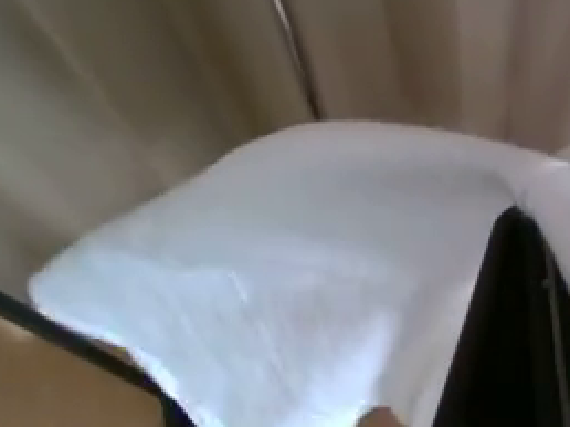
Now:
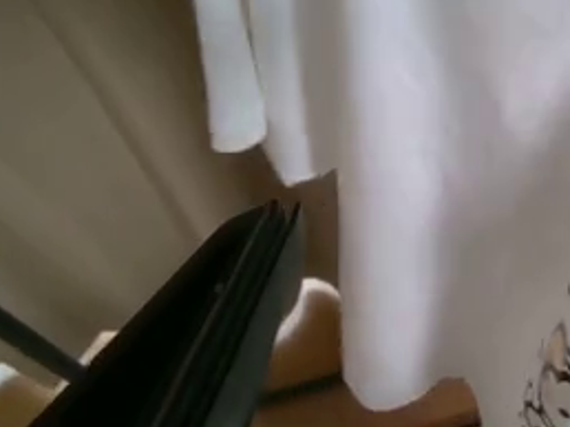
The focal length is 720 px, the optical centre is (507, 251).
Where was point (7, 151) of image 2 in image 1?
out of view
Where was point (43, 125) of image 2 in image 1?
out of view
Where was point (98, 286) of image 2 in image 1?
[59, 221]
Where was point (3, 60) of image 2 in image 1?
out of view
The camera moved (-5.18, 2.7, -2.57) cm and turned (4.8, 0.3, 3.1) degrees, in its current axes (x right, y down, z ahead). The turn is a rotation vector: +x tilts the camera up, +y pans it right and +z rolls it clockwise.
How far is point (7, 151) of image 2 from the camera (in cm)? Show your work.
Match in image 1: out of view, so can't triangulate
Depth ≈ 77.7 cm
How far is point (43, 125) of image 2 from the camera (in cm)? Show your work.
Match in image 1: out of view, so can't triangulate
Depth ≈ 76.2 cm
